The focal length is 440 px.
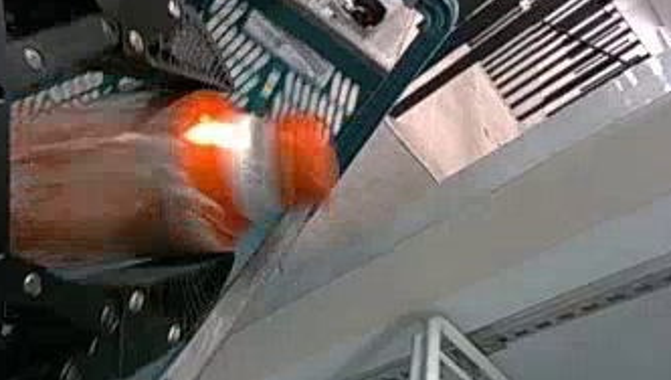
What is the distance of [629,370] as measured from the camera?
0.254m

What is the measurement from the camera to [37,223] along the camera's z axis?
16.0 centimetres

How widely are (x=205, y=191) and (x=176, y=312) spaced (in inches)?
1.78

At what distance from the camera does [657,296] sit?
0.219 m

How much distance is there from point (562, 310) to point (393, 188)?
86.5 centimetres

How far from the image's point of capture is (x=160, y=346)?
0.500ft

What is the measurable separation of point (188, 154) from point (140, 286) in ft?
0.175

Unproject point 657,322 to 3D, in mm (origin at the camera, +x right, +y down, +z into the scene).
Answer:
(178, 74, 229)

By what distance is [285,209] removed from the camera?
196 millimetres

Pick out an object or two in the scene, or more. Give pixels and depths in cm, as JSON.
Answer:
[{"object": "blurred bottle", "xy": [215, 162], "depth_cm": 17.5}]

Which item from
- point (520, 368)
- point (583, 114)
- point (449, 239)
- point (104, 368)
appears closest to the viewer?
point (104, 368)

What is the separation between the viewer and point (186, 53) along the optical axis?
0.167m

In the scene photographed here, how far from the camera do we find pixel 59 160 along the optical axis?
16.5 centimetres

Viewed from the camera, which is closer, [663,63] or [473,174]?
[663,63]

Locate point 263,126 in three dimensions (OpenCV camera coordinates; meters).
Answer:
(-0.030, -0.027, 0.187)

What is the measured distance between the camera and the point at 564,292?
0.233 meters

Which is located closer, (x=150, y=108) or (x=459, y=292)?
(x=150, y=108)

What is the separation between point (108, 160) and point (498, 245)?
0.184 m
